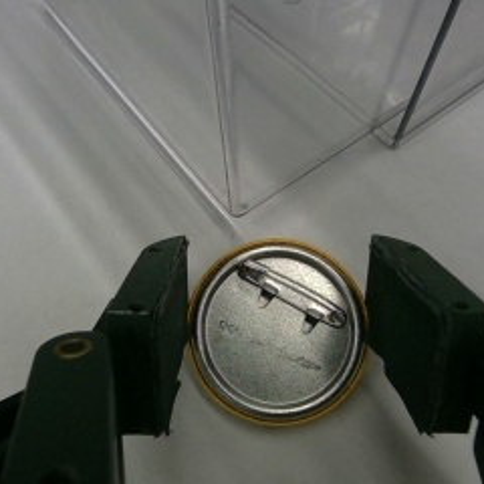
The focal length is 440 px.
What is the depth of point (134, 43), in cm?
17.2
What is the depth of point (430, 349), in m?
0.07
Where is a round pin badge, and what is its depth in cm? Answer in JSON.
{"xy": [279, 331], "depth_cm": 9.4}
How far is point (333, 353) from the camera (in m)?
0.09
